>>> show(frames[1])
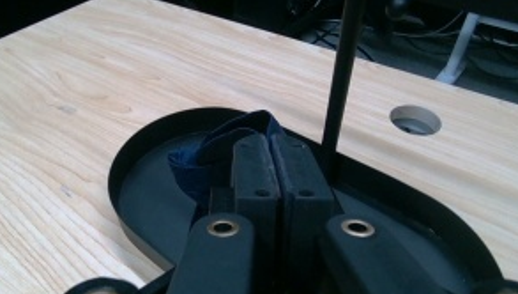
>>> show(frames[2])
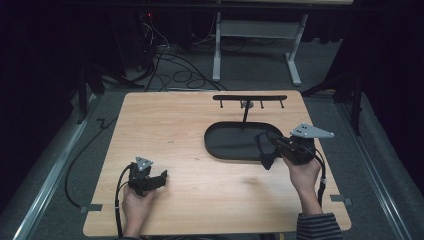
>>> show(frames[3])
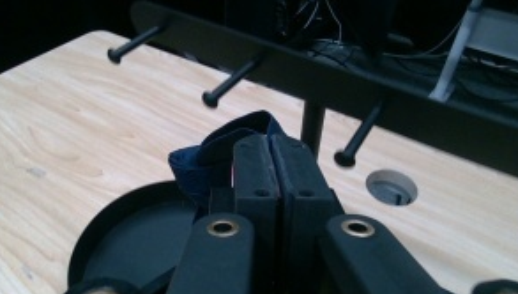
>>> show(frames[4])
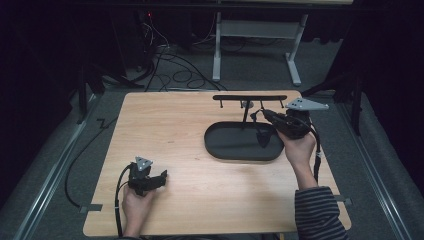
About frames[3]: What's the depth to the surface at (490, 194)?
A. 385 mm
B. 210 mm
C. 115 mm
A
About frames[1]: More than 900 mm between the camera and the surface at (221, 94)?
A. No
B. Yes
A
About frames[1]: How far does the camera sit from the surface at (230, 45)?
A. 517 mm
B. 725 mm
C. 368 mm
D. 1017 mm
A
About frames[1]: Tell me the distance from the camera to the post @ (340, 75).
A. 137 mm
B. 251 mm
B
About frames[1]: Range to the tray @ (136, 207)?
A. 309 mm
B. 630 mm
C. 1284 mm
A
